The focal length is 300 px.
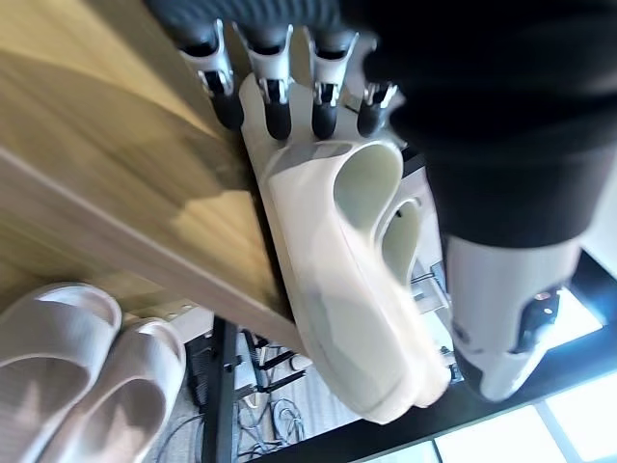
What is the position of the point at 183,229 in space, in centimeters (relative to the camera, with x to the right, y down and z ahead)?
(-5.5, -0.9, 12.6)

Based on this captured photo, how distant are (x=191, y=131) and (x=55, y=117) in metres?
0.073

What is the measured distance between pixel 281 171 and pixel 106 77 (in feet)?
0.274

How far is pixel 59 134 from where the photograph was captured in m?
0.094

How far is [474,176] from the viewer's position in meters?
0.063

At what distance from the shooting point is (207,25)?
0.086m

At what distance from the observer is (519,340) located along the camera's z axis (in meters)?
0.095

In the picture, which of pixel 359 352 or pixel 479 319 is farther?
pixel 359 352

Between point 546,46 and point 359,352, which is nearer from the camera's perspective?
point 546,46

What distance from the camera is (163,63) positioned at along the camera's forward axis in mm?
166

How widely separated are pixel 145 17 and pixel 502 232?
211 mm

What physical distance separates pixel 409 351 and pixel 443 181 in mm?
110

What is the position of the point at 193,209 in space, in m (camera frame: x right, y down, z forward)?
(-0.055, -0.018, 0.136)

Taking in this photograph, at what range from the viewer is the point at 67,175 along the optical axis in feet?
0.301

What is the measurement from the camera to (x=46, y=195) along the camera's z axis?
88mm

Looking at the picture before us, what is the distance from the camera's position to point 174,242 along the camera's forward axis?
0.118 m

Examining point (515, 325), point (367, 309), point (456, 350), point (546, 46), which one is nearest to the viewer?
point (546, 46)

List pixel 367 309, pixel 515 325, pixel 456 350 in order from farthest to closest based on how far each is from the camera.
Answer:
pixel 367 309
pixel 456 350
pixel 515 325

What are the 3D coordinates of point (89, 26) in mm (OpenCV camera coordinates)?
(-95, -93, 124)

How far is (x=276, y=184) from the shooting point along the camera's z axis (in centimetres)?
16.5

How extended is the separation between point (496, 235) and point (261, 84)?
10.8cm

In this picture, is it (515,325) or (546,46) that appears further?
(515,325)
